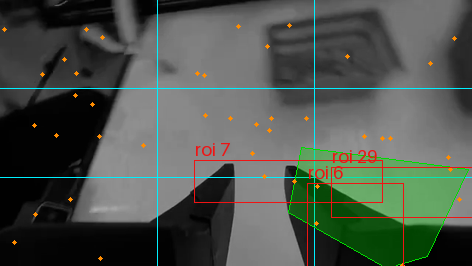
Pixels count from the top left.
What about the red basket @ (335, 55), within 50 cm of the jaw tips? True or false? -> True.
